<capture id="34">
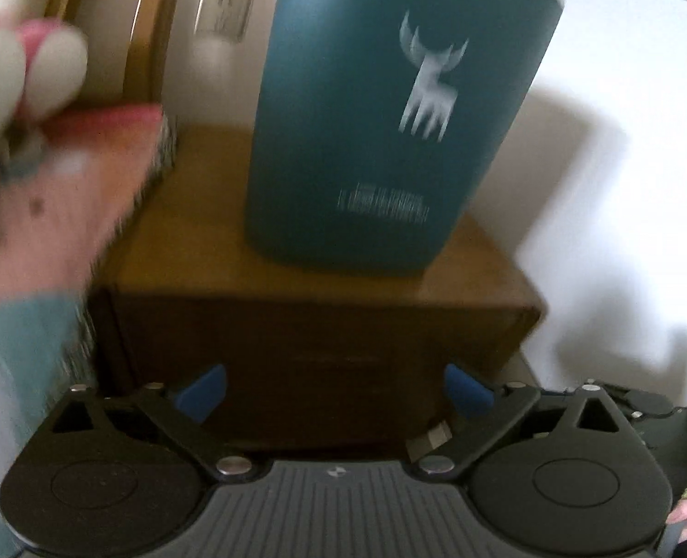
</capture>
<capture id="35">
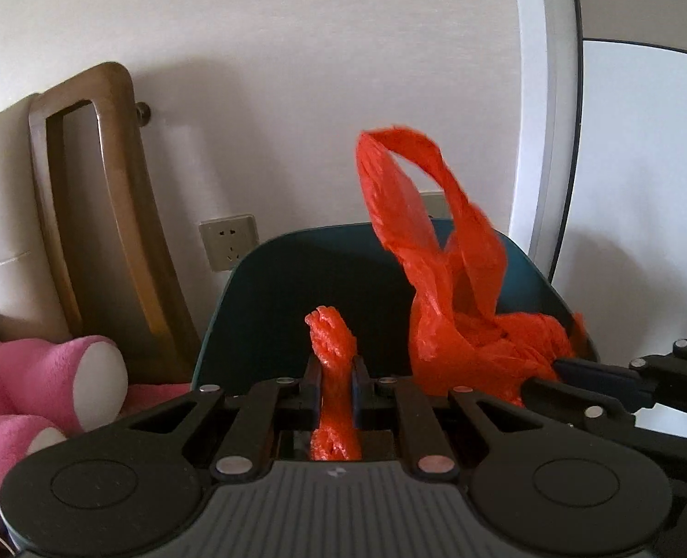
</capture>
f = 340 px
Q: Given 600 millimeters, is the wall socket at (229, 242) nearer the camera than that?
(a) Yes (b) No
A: a
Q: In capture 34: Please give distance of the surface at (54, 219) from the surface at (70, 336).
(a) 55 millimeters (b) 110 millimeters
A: b
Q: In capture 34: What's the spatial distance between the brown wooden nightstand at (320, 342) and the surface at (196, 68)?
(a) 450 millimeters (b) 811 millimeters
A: a
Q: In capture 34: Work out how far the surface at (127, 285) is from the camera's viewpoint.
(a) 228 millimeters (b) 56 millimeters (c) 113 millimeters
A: a
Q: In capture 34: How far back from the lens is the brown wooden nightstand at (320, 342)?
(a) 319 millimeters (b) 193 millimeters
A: a
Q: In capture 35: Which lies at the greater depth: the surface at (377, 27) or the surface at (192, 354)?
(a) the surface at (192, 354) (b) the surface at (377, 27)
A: a
